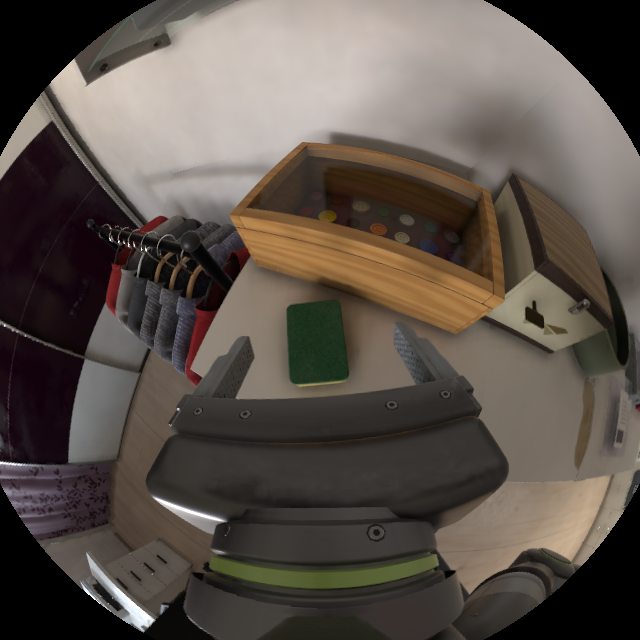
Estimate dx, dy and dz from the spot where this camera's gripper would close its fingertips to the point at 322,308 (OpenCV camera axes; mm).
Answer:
(1, -29, 88)

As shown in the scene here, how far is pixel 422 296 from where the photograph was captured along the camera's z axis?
0.22 metres

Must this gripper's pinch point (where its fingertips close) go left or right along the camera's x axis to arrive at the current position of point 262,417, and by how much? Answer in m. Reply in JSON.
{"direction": "left", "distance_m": 0.021}

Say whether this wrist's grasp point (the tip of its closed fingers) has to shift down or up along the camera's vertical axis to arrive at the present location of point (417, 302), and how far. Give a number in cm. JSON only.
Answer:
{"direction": "up", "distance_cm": 3.6}

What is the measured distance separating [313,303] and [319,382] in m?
0.09

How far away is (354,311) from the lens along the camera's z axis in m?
0.28

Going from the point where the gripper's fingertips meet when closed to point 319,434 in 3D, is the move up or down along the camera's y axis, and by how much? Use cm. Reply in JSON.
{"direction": "down", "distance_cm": 1.8}

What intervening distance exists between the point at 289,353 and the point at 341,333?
62 mm

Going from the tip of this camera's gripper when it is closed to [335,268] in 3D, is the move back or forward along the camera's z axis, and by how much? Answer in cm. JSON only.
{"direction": "forward", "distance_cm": 8.0}

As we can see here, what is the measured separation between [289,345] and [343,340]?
60 millimetres

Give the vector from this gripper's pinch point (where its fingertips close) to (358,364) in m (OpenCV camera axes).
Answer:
(0.045, 0.038, 0.093)

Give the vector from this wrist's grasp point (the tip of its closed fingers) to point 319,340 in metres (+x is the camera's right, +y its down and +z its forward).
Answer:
(-0.002, 0.007, 0.075)

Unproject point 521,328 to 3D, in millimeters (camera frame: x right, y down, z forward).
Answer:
(300, 13, 224)

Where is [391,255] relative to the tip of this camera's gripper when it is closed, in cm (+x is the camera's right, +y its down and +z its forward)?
(6.3, -7.4, 2.0)

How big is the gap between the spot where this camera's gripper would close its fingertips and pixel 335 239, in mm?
98

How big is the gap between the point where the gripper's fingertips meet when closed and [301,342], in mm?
79

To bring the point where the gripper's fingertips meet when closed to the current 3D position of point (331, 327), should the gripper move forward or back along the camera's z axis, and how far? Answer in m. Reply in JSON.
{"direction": "forward", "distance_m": 0.079}

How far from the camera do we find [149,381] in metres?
1.23

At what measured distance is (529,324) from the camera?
0.677 ft

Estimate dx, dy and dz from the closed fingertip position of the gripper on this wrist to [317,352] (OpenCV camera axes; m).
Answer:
(-0.004, 0.019, 0.070)
